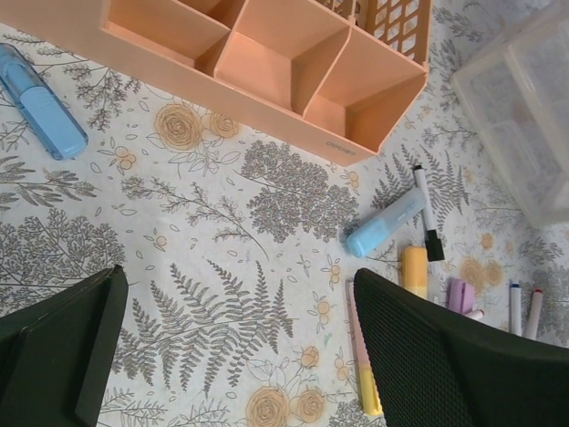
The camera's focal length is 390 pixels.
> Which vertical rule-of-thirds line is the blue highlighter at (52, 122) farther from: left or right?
right
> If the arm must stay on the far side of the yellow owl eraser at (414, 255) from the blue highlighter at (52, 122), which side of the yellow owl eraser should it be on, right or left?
right
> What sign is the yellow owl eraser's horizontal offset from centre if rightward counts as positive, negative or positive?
positive
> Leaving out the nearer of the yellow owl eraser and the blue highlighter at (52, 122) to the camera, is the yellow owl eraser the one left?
yes
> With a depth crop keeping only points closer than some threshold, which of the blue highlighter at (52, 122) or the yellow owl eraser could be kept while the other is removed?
the blue highlighter
